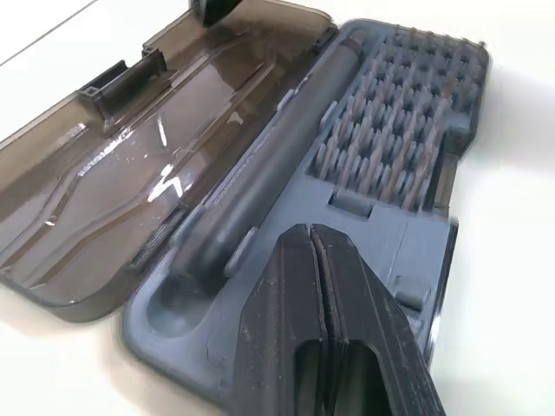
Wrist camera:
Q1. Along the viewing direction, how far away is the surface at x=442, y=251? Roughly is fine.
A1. About 11 centimeters

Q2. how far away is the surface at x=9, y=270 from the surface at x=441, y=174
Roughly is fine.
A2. About 16 centimeters

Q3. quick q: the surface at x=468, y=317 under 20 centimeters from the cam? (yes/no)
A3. Yes

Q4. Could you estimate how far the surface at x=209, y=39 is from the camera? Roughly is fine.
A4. About 19 centimeters

